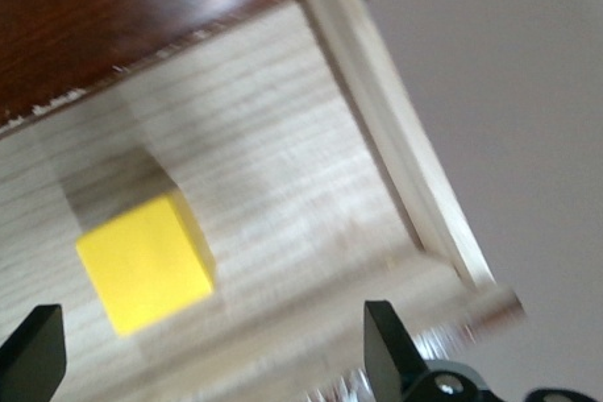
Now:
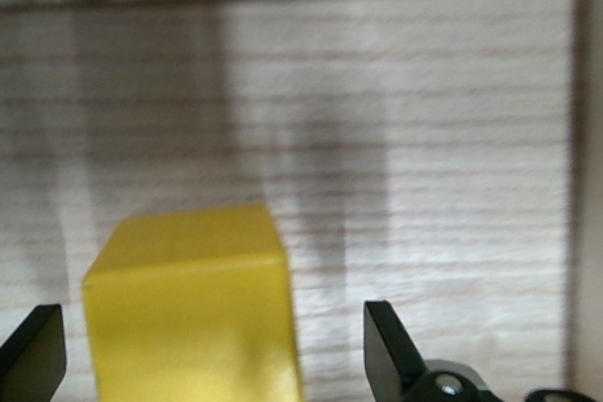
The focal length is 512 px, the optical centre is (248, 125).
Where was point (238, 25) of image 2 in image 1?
[131, 105]
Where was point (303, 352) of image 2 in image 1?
[243, 274]
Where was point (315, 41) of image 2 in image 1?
[174, 96]
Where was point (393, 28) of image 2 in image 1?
[213, 72]
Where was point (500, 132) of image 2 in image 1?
[299, 102]
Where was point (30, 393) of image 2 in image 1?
on the gripper
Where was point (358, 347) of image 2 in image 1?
[274, 258]
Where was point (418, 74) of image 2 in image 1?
[238, 90]
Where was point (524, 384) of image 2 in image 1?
[386, 242]
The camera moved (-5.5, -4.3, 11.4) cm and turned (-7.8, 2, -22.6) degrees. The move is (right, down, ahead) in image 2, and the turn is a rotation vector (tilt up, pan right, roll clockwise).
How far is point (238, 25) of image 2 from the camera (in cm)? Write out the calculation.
Match in image 1: (131, 105)
Lens distortion: small
Corrected for the turn = (131, 105) rotated by (7.8, -2, 22.6) degrees = (141, -13)
Shift in x = 141 − 238 = -97 px
Pixels from centre = 141 − 248 = -107 px
Depth = (focal length × move right − pixels from centre × move ahead) / shift = (512 × (-5.5) − (-107) × 11.4) / (-97) = (-2816 − (-1219.8)) / (-97) = -1596.2 / (-97) = 16.5 cm
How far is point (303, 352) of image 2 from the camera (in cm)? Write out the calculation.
Match in image 1: (243, 274)
Lens distortion: small
Corrected for the turn = (243, 274) rotated by (7.8, -2, 22.6) degrees = (184, 187)
Shift in y = 187 − 352 = -165 px
Pixels from centre = 187 − 125 = 62 px
Depth = (focal length × move down − pixels from centre × move ahead) / shift = (512 × (-4.3) − 62 × 11.4) / (-165) = (-2201.6 − 706.8) / (-165) = -2908.4 / (-165) = 17.6 cm
